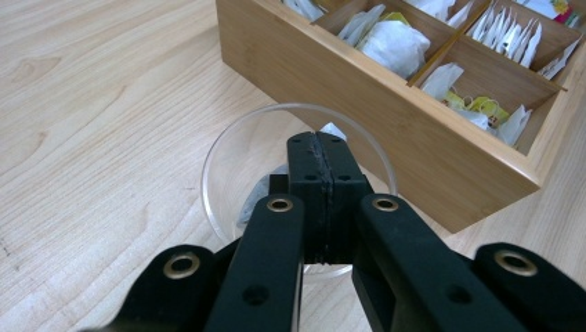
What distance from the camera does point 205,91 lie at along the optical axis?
0.794 feet

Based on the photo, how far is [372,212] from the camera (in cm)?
7.6

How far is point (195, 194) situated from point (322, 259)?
0.430ft

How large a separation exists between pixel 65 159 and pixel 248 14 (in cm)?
15.7

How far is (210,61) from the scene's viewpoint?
259 millimetres

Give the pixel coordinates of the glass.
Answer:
(223,158)

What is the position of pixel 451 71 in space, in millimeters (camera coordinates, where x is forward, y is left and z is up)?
(203, -109, 64)

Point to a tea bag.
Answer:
(259, 198)

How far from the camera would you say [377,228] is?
2.73 inches

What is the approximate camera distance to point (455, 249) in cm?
19.7

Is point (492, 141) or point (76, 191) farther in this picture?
point (76, 191)

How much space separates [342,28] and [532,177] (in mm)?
141

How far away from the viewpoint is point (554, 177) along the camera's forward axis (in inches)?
9.27

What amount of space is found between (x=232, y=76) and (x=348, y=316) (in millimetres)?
199

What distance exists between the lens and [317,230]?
8.8 cm

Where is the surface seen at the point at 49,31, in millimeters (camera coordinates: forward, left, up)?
(257, 210, 116)

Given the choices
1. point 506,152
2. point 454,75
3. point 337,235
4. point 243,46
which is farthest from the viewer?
point 243,46

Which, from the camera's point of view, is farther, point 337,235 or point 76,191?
point 76,191

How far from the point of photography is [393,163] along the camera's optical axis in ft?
0.650
